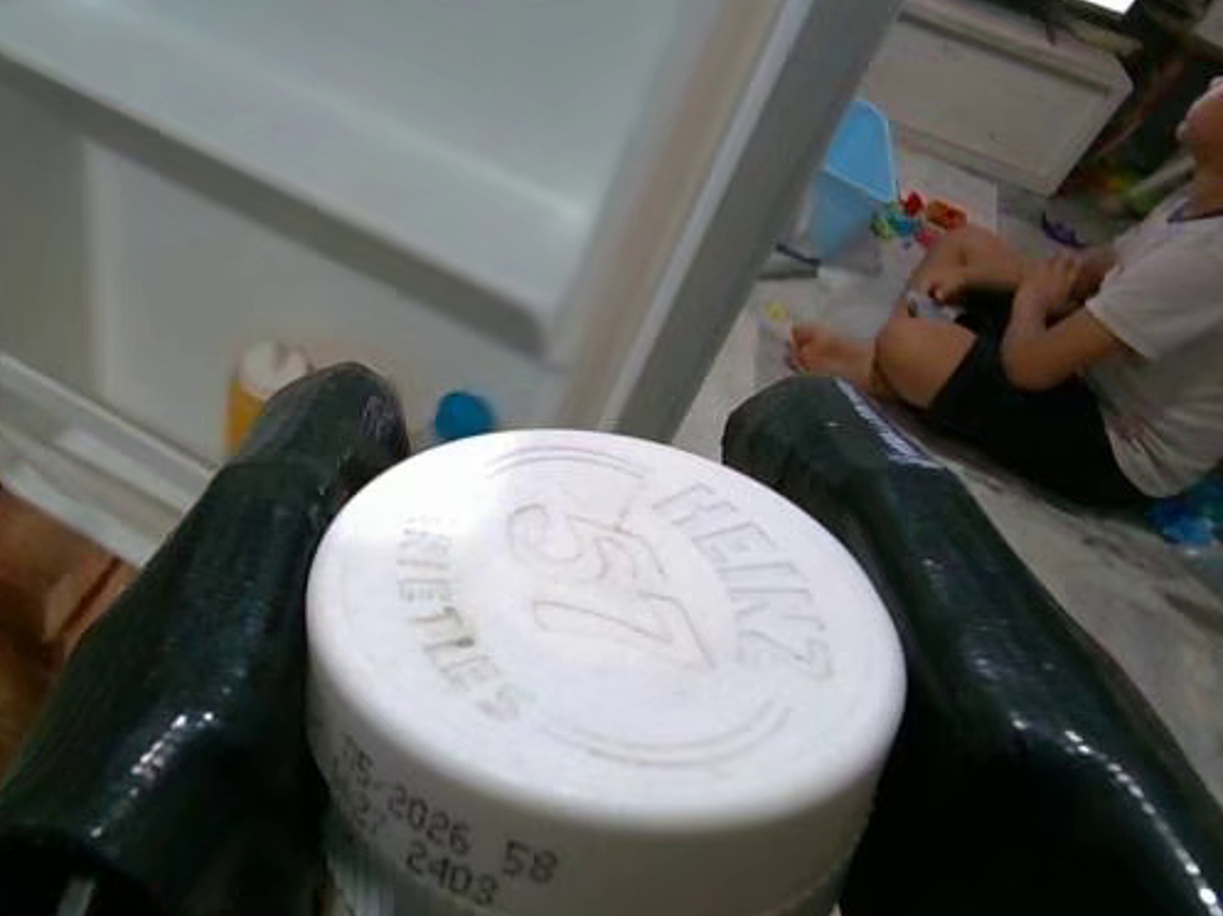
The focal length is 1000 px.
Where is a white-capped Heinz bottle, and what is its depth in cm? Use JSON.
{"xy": [606, 661], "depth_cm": 6.1}
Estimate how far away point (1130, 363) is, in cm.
124.8
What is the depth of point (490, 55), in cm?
41.7
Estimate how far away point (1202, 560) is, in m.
1.268
